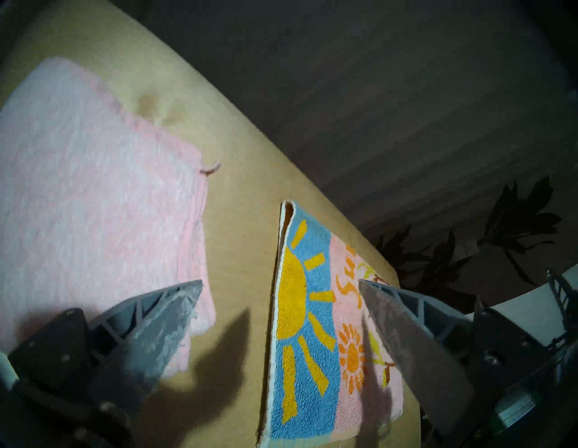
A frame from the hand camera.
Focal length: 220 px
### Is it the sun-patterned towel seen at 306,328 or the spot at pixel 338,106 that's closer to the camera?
The sun-patterned towel seen at 306,328.

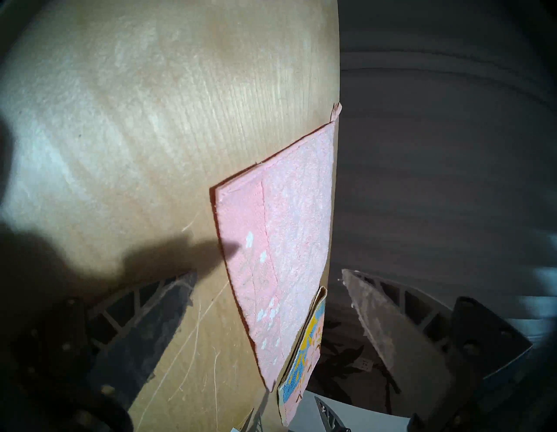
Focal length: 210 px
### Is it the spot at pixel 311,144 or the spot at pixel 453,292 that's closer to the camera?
The spot at pixel 311,144.

